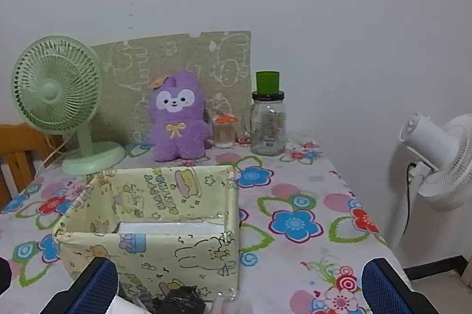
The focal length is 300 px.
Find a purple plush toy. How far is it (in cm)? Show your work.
Position in the image: (175, 108)
Edge pixels: (150, 118), (203, 113)
Span in the image = sqrt((203 - 150)^2 + (118 - 113)^2) = 53 px
Physical span ≈ 12.5 cm
Distance = focal length * physical span / span in the image = 300 * 12.5 / 53 = 70.8 cm
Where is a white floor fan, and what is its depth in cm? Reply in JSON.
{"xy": [455, 153], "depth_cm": 61.1}
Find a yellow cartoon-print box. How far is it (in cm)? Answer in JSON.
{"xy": [168, 225], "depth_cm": 41.6}
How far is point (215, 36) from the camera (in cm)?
67.4
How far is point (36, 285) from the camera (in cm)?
31.4
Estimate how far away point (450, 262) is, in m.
1.117
